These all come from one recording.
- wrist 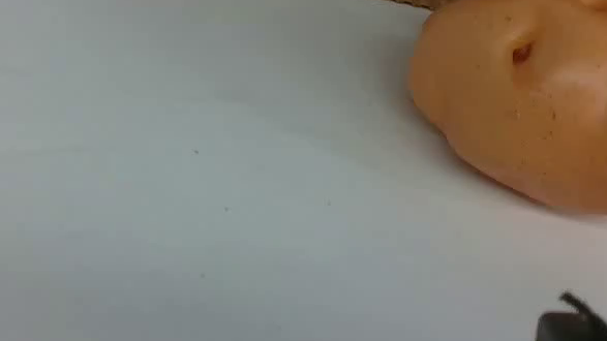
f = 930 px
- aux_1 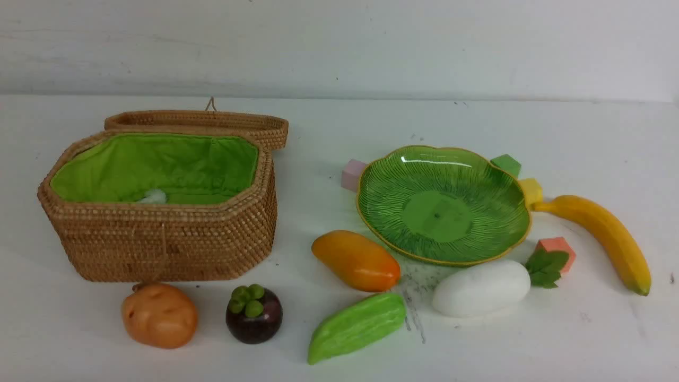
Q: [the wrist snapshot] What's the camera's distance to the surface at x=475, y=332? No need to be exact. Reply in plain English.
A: Depth: 25 centimeters.
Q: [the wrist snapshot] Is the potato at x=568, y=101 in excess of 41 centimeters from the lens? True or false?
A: False
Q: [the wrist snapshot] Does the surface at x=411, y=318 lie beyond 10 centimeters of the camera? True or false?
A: True
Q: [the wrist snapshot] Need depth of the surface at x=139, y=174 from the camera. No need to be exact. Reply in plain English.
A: About 25 centimeters.
